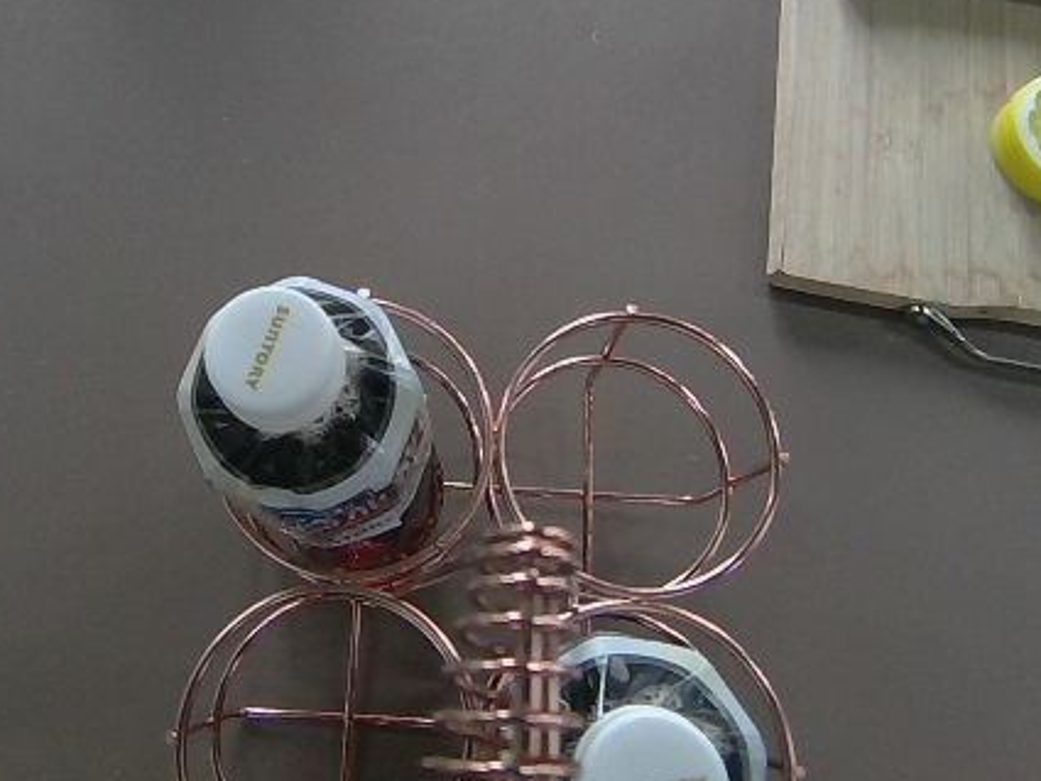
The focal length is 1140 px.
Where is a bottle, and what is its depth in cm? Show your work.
Pixel: (297, 395)
Edge pixels: (211, 482), (417, 379)
Apparent size = √((417 − 211)² + (482 − 379)²) = 230 px
Actual size ≈ 6.1 cm
Depth = focal length × actual size / apparent size = 1140 × 6.1 / 230 = 30.2 cm
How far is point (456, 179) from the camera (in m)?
0.515
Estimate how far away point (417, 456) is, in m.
0.345
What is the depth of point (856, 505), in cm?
47.2
